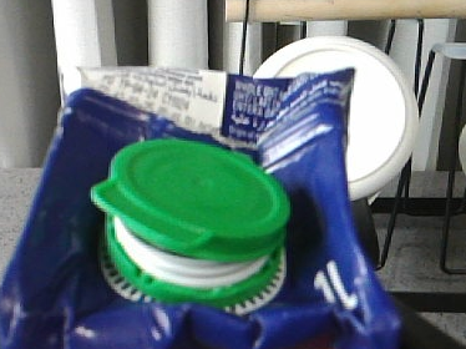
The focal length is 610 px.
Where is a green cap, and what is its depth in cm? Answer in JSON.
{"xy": [196, 200], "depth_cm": 9.6}
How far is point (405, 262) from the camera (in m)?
0.410
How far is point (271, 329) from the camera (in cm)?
9.0
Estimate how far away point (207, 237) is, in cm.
8.9
